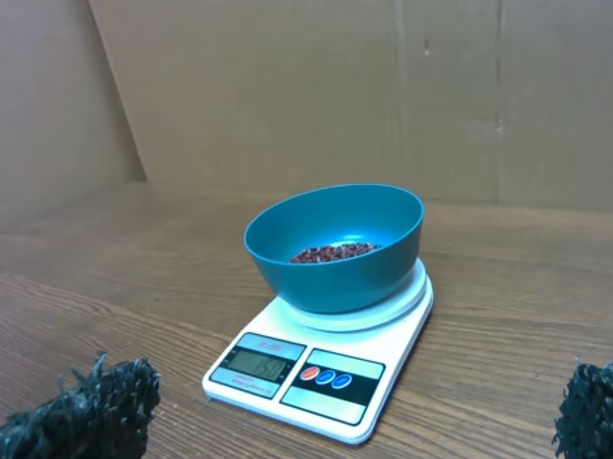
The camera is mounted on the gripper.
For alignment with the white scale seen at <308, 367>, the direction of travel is left.
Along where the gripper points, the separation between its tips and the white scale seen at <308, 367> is 19.3 cm.
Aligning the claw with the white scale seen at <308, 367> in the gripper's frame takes 4.6 cm left and 17.2 cm down.
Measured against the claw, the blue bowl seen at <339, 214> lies left.
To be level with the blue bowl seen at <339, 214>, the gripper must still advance 36.5 cm.
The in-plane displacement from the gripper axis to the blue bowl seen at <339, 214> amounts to 3.0 cm left and 10.9 cm down.
